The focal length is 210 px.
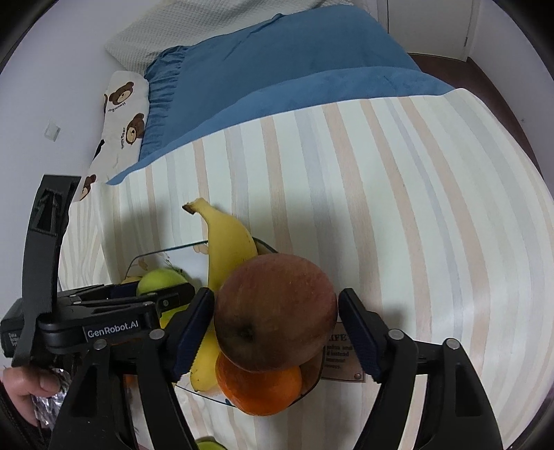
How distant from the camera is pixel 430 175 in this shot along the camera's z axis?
126 millimetres

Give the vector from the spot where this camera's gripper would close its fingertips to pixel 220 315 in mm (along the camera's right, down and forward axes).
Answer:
(-25, -1, -42)

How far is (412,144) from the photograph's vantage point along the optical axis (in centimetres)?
13.9

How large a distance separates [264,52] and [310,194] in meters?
0.862

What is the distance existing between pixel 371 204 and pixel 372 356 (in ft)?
0.365

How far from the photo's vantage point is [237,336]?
3.22 inches

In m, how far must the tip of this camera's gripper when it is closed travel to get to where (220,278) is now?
0.036

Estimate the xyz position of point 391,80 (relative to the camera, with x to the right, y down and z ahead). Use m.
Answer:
(0.127, -0.168, 0.161)

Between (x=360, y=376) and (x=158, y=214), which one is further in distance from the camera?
(x=158, y=214)

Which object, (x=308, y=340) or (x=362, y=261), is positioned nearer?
(x=308, y=340)

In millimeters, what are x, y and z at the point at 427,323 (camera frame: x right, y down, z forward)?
(97, 56, 101)

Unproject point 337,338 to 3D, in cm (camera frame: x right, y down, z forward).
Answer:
(4.3, 7.2, 13.0)

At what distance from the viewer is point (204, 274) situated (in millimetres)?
186

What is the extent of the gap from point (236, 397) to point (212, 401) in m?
0.101

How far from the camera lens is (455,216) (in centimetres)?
10.9

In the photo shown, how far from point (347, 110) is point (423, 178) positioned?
9.3 cm

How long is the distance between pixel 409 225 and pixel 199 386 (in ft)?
0.722

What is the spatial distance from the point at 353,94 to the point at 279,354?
0.223 m

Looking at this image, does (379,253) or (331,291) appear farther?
(379,253)

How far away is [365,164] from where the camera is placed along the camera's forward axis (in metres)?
0.153

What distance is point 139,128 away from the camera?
0.747m

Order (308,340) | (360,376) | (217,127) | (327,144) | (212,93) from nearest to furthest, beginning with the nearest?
(308,340), (360,376), (327,144), (217,127), (212,93)

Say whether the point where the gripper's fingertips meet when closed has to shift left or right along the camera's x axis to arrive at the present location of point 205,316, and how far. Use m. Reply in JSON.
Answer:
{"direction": "left", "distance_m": 0.033}

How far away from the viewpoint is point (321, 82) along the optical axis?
184 millimetres

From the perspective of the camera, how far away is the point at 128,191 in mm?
233

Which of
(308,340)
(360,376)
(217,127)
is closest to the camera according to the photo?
(308,340)

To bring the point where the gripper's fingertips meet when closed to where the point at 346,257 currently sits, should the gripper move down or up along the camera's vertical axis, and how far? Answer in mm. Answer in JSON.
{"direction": "up", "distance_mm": 21}
